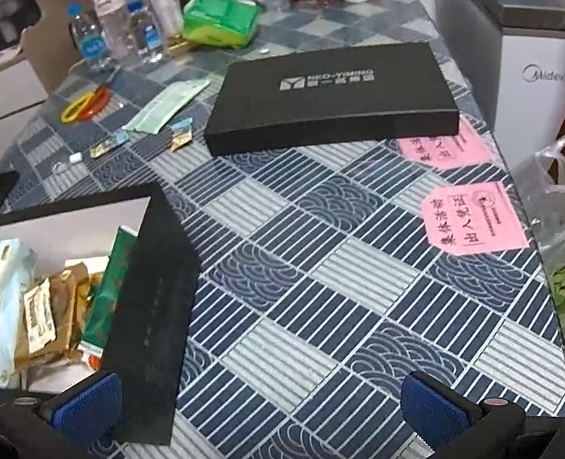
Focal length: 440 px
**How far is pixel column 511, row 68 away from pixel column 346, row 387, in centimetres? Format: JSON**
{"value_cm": 70.9}

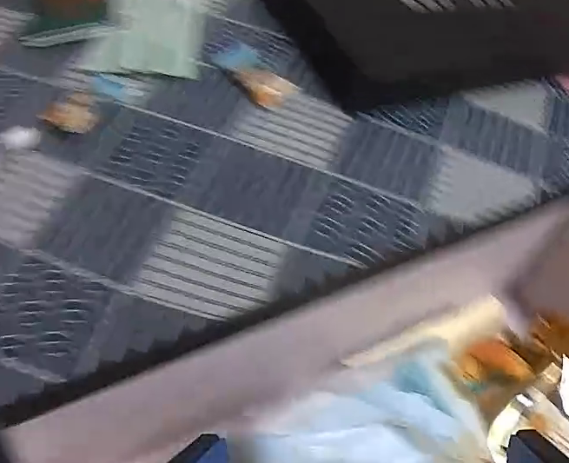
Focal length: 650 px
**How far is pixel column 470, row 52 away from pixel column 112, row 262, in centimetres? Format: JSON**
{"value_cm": 33.1}

